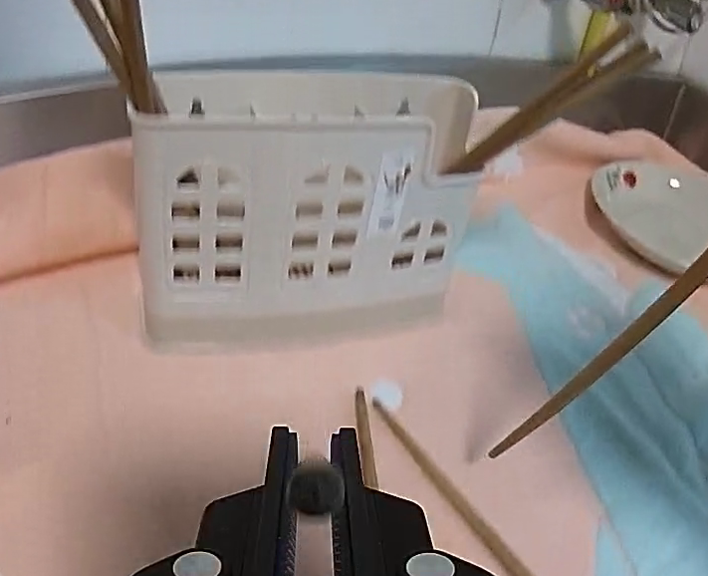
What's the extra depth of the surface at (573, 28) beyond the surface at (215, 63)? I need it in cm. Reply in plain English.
Close to 13.5 cm.

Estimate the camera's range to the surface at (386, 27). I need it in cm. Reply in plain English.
Looks like 45.8 cm.

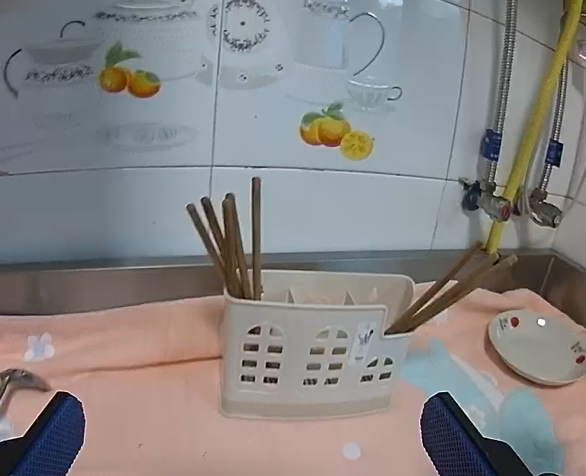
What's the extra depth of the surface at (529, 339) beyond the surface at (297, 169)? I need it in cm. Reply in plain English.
Close to 9.1 cm.

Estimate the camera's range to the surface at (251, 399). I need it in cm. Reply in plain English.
Looks like 40.0 cm.

